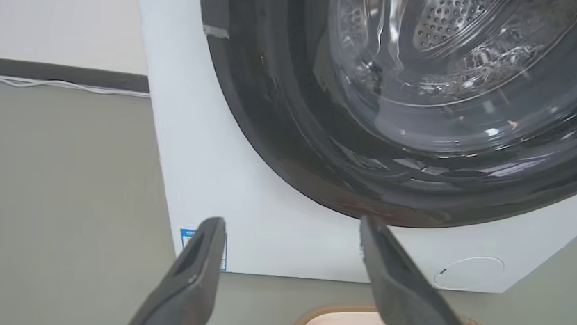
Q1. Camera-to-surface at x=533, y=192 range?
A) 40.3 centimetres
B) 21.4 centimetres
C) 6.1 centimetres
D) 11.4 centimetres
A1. A

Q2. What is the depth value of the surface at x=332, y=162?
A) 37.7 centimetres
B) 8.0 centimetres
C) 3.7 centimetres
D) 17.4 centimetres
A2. A

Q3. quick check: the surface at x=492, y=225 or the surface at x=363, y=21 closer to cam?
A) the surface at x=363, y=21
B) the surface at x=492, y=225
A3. A

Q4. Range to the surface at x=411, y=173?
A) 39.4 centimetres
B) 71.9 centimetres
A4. A

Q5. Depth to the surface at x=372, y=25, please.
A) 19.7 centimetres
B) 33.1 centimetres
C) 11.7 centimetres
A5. B

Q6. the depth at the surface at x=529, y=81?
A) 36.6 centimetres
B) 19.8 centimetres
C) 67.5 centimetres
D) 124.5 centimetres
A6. A

